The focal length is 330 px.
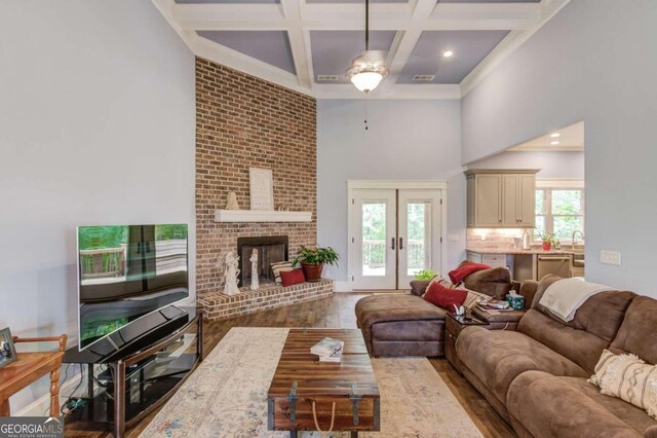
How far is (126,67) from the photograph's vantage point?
10.8 feet

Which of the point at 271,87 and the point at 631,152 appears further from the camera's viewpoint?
the point at 271,87

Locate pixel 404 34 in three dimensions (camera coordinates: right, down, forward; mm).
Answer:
(1048, -2526, 4516)

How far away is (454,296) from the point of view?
11.7ft

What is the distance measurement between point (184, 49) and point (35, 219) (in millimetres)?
3223

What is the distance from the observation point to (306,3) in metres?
4.07

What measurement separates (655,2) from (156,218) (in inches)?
198

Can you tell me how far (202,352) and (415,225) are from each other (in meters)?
4.60

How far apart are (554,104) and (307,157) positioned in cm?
400

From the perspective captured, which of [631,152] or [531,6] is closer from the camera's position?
[631,152]

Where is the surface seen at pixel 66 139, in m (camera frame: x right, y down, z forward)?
(-2.04, -0.62, 2.56)

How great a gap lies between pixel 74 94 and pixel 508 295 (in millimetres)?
4365

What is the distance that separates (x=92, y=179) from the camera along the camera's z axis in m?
2.86

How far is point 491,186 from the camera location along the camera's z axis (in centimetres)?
632

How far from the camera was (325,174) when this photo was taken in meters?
6.56

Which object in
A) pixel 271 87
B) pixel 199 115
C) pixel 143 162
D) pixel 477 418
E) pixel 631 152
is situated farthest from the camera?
pixel 271 87

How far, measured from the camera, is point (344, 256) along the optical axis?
6551 millimetres

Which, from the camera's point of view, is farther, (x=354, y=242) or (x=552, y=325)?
(x=354, y=242)

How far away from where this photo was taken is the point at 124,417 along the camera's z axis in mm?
2182

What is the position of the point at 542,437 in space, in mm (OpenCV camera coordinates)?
(1143, 1165, 1760)

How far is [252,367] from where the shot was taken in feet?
10.4

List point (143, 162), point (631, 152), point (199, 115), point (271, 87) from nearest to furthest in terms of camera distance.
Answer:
point (631, 152) < point (143, 162) < point (199, 115) < point (271, 87)

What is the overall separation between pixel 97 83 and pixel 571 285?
4.44 m
